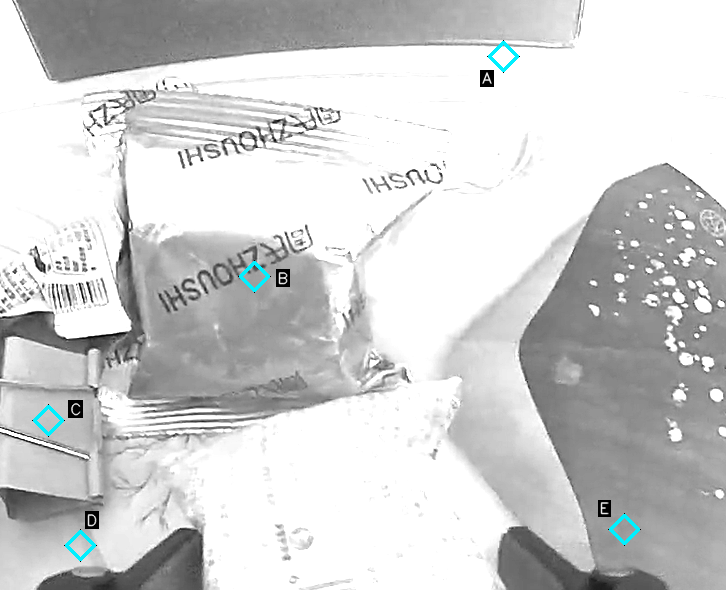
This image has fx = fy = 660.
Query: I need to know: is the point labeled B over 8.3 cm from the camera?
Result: yes
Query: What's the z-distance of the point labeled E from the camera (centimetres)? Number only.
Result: 15.7
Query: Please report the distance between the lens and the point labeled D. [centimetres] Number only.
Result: 16.8
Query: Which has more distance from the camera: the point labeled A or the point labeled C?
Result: point labeled A
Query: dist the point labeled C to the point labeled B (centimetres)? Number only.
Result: 7.4
